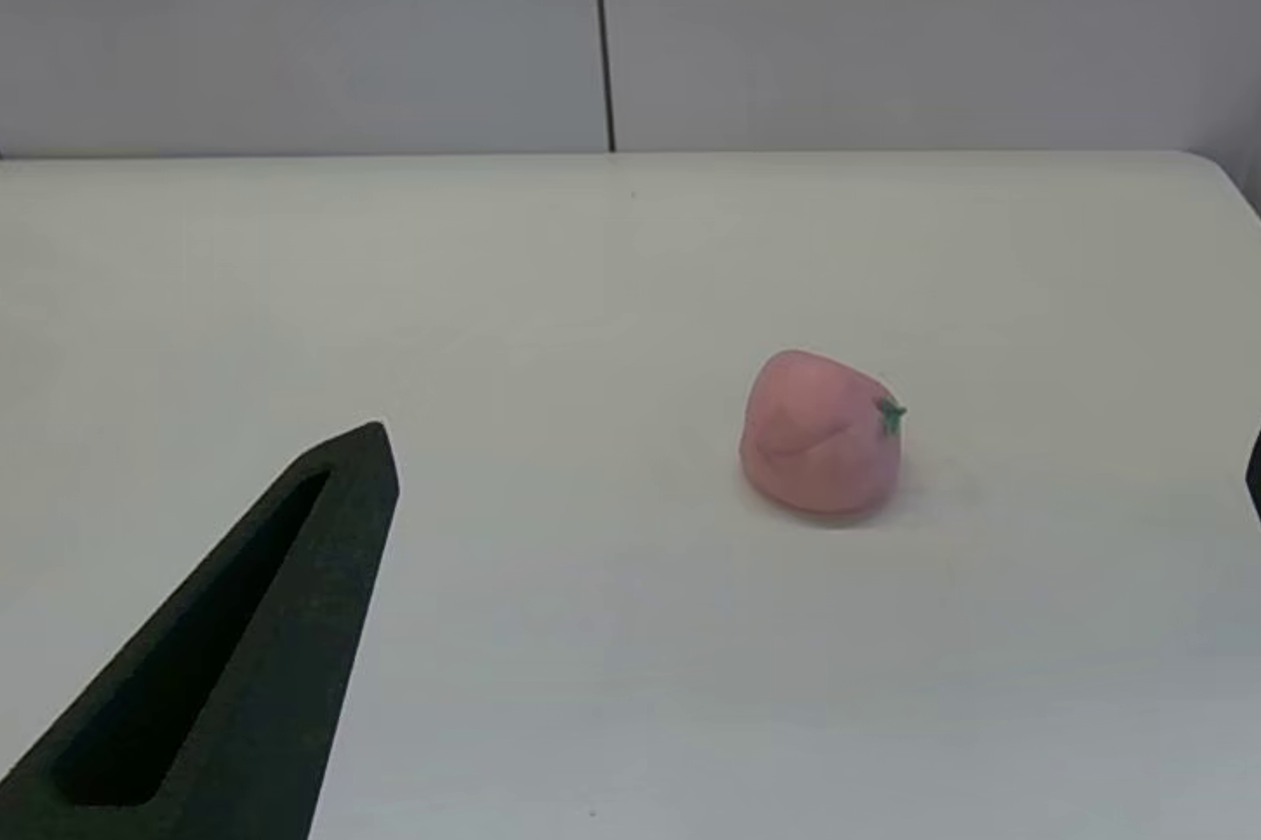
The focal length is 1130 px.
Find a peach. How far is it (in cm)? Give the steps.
Location: (821, 437)
Opposite edges: (744, 420), (900, 455)
Apparent size = √((900 - 744)² + (455 - 420)²) = 160 px
Real size ≈ 5.5 cm
Distance from the camera = focal length · real size / apparent size = 1130 · 5.5 / 160 = 38.8 cm
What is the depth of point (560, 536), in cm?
39.2
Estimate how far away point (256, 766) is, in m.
0.087
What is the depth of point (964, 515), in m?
0.395
